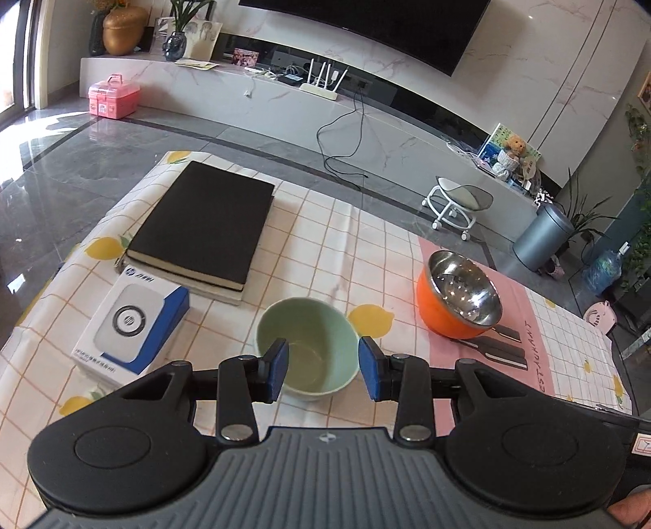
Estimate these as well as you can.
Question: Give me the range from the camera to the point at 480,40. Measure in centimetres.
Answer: 117.8

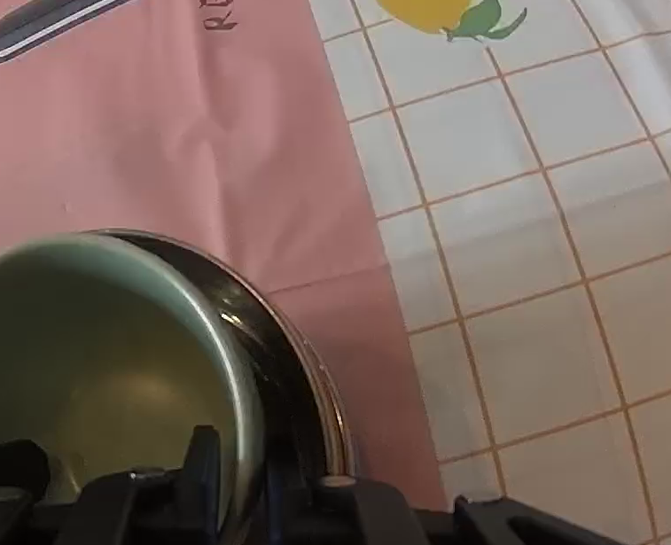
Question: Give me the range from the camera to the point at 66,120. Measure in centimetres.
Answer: 32.9

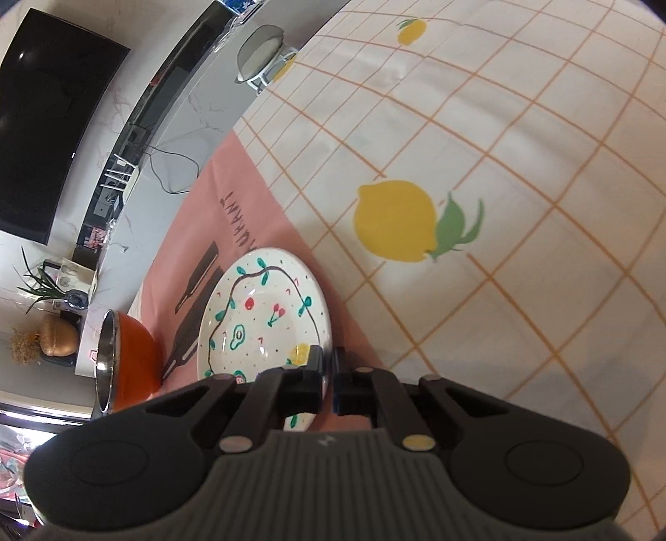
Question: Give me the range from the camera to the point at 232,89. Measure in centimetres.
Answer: 124.6

